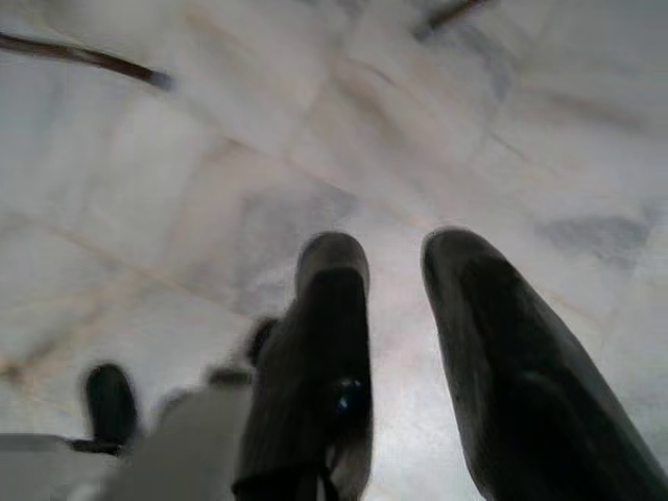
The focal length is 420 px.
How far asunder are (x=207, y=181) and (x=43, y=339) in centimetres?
34.1

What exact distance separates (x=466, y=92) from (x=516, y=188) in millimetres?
179

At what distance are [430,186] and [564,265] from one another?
25.3 cm

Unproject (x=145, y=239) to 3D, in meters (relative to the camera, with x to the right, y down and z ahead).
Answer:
(-0.291, -0.010, 0.649)

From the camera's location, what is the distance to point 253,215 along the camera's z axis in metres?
0.660

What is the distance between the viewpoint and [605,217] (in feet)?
2.294

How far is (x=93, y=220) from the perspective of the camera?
0.648 metres

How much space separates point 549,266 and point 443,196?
0.207 m

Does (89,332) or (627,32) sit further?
(627,32)

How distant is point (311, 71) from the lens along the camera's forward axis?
26.93 inches

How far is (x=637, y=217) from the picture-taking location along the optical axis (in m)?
0.705

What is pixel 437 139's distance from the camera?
0.684 meters

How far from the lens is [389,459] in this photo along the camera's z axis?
0.640 meters

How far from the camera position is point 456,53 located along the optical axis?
2.301 ft

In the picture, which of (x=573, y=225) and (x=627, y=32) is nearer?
(x=573, y=225)

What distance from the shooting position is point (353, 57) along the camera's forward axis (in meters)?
0.689

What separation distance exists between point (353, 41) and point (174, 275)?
47.4 centimetres

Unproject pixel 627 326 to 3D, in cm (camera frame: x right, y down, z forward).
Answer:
(47.6, 13.0, 67.8)

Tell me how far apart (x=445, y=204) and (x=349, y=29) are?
329 millimetres

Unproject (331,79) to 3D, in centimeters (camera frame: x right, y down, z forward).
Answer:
(-0.4, -27.0, 68.4)

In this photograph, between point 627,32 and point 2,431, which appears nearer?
point 2,431
